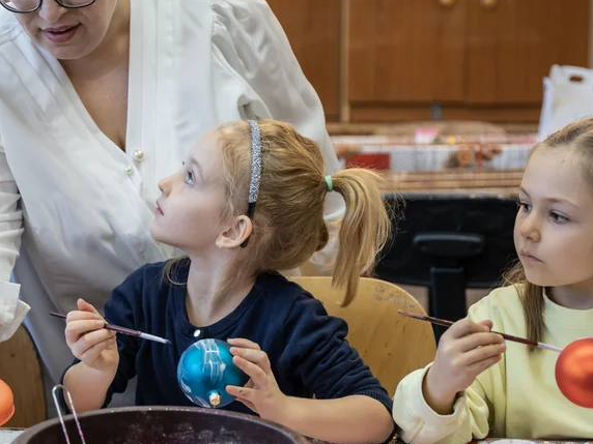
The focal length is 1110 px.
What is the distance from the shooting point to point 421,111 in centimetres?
520

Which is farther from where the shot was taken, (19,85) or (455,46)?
(455,46)

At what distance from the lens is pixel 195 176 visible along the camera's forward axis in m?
1.65

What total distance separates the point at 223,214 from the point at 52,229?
14.0 inches

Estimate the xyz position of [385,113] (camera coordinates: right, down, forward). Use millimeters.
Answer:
(412, -508, 5218)

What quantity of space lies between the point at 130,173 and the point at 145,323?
290mm

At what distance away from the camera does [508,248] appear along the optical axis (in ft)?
8.62

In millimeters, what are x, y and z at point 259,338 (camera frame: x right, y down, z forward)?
(-54, 171, 1621)

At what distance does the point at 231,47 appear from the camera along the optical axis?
1934 mm

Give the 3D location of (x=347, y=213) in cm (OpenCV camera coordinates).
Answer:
(7, -1, 164)

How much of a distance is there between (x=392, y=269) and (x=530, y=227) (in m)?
1.18

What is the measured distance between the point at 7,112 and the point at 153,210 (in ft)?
0.95

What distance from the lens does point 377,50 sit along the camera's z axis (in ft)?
16.8

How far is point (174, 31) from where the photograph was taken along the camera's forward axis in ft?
6.26

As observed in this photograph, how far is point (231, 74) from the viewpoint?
6.31 ft

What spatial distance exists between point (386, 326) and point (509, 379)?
0.90 feet

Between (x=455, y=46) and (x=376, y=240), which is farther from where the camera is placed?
(x=455, y=46)

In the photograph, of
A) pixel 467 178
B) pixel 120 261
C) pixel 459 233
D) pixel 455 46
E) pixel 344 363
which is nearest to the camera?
pixel 344 363

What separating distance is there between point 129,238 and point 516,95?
143 inches

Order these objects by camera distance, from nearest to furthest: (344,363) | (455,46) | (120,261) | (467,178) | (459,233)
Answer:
(344,363) → (120,261) → (459,233) → (467,178) → (455,46)

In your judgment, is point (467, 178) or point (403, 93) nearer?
point (467, 178)

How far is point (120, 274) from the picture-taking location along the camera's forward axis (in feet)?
6.21

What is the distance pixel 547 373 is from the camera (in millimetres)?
1619
